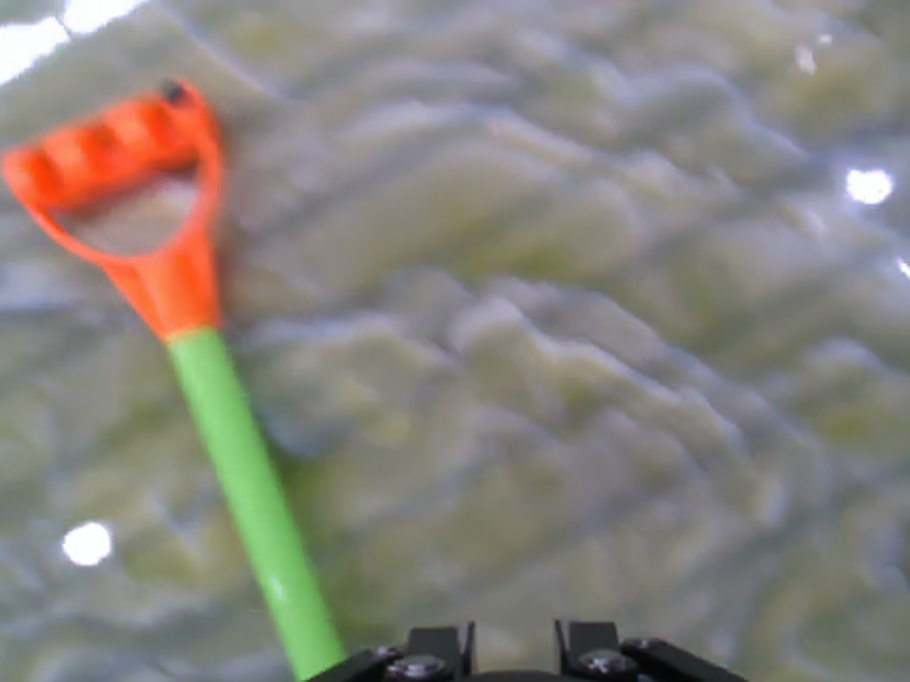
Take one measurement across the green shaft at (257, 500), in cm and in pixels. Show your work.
True size ≈ 2.0 cm
Edge pixels: (232, 510), (281, 491)
Apparent size = sqrt((281 - 232)^2 + (510 - 491)^2) = 53 px
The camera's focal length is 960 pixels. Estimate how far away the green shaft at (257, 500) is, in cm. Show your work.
Distance from the camera = focal length * true size / apparent size = 960 * 2.0 / 53 = 36.2 cm
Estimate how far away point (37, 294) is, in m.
0.38
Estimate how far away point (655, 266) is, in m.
0.38
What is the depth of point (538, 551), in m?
0.39
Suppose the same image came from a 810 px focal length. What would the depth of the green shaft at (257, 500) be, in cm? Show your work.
Distance from the camera = focal length * true size / apparent size = 810 * 2.0 / 53 = 30.6 cm
